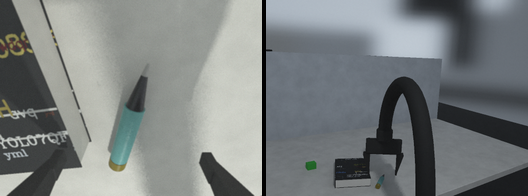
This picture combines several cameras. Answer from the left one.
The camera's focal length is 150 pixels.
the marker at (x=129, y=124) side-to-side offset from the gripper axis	0.3 centimeters left.
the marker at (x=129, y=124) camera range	12.6 centimeters.
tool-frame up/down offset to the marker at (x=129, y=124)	1.4 centimeters up.
